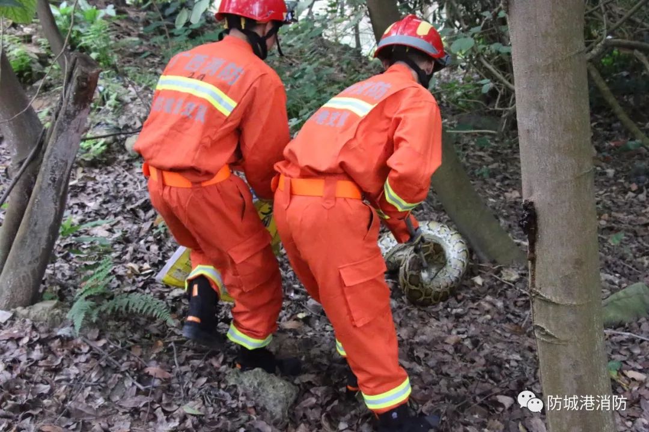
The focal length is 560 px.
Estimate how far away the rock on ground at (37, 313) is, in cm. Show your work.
Edge pixels: (16, 315), (64, 309)
Physical span ≈ 29.8 cm
Apparent span = √((64 − 16)² + (315 − 309)²) = 48 px
Depth = focal length × physical span ÷ apparent span = 560 × 29.8 ÷ 48 = 347.7 cm
